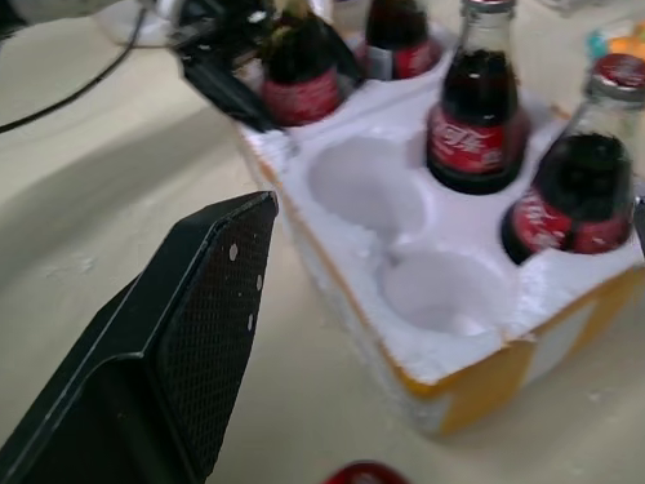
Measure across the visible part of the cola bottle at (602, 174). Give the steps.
Actual size ≈ 4.4 cm
Opposite edges: (552, 145), (632, 192)
Size in pixels = √((632 − 552)² + (192 − 145)²) = 93 px
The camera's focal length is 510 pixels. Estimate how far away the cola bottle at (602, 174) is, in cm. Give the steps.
Distance = focal length × actual size ÷ size in pixels = 510 × 4.4 ÷ 93 = 24.1 cm
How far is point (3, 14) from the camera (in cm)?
29.8
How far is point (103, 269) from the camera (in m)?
0.36
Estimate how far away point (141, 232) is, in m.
0.38
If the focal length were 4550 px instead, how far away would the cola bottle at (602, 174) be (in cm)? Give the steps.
Distance = focal length × actual size ÷ size in pixels = 4550 × 4.4 ÷ 93 = 215.3 cm
